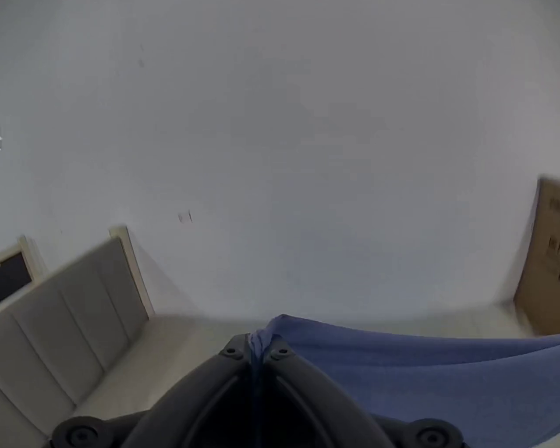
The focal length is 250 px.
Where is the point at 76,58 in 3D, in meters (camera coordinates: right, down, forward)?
(-0.788, -0.675, 0.611)

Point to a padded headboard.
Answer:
(30, 347)

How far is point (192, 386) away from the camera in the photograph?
0.06 m

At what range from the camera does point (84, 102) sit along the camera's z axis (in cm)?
66.8

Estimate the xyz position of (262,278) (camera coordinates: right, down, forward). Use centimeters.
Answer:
(-5.6, 17.5, 79.1)

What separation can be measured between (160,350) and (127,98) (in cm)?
84.9

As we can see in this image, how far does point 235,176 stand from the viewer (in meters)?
0.70

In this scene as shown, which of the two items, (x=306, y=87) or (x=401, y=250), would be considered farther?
(x=401, y=250)

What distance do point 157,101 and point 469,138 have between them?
3.124 feet

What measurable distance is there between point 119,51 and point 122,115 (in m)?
0.24

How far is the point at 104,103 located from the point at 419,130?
3.330 ft

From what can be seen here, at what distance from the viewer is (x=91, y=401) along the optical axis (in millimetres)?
443

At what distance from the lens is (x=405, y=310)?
29.85 inches

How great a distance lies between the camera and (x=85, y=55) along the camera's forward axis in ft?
2.00

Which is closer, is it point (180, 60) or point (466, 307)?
point (180, 60)

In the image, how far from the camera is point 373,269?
2.406 ft

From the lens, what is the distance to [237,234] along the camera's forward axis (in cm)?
75.6
